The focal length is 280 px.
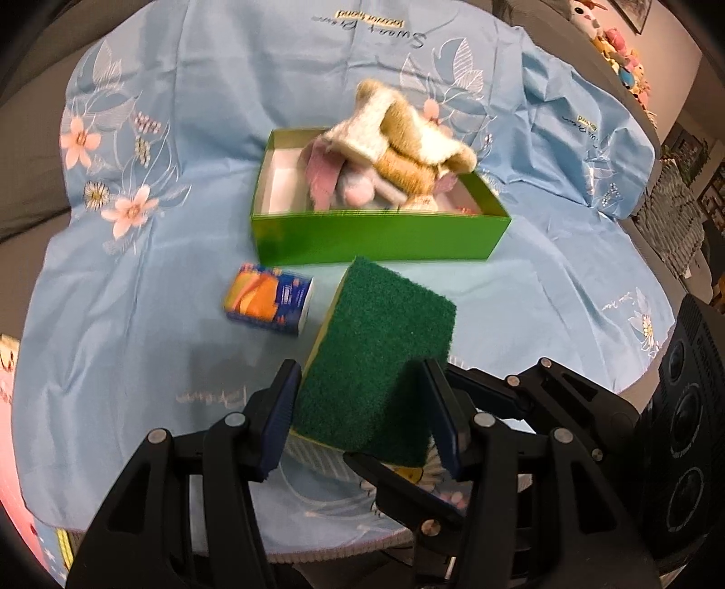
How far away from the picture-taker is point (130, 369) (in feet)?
0.609

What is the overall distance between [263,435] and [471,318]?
25.1cm

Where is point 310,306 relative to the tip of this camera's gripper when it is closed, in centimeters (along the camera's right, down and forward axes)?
(-5.0, -2.5, 12.8)

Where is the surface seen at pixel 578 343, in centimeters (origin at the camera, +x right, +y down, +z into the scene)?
(28.5, 6.3, 28.4)

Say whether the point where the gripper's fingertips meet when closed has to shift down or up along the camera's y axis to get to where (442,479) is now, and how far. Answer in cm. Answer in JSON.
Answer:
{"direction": "down", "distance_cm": 11.6}

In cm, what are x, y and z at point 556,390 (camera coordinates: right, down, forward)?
(10.5, 5.1, 11.8)

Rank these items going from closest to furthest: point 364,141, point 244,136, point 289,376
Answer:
1. point 289,376
2. point 364,141
3. point 244,136

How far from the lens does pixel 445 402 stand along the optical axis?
87 millimetres

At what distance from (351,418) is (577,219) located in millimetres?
689

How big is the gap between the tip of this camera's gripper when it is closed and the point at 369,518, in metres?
0.144

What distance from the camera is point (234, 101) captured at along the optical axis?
0.294 meters

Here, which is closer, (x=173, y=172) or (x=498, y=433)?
(x=498, y=433)

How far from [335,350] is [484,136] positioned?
0.478 meters

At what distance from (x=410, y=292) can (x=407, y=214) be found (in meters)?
0.129

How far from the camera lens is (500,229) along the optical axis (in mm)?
279

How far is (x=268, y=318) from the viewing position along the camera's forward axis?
22.0 centimetres

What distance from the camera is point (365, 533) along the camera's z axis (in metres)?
0.159

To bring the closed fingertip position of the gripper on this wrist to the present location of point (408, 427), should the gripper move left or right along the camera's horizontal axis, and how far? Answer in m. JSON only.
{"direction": "right", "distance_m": 0.020}

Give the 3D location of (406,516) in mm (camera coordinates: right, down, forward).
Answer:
(16, 84, 80)

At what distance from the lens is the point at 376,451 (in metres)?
0.101

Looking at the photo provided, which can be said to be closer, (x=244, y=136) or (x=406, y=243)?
(x=406, y=243)

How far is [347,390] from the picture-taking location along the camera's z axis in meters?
0.109

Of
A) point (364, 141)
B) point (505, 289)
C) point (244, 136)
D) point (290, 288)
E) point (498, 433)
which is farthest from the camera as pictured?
point (244, 136)

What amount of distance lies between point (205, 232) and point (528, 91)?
2.121 ft

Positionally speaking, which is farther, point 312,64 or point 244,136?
point 244,136

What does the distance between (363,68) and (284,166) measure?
0.635 feet

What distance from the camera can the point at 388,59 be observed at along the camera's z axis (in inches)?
11.77
